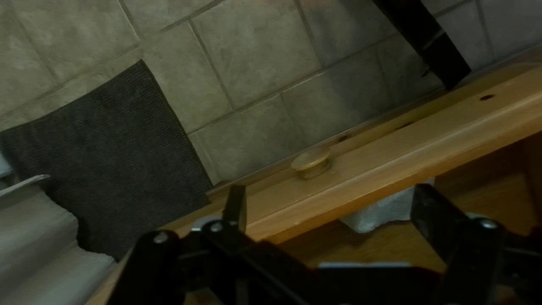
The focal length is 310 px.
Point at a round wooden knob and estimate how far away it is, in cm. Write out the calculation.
Location: (311, 163)
Edges: (294, 170), (328, 156)
Apparent size = √((328 - 294)² + (170 - 156)²) = 37 px
Real size ≈ 3.6 cm
Depth = focal length · real size / apparent size = 310 · 3.6 / 37 = 30.2 cm
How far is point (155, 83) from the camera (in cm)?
103.2
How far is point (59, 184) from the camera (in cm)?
111.9
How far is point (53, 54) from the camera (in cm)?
100.8
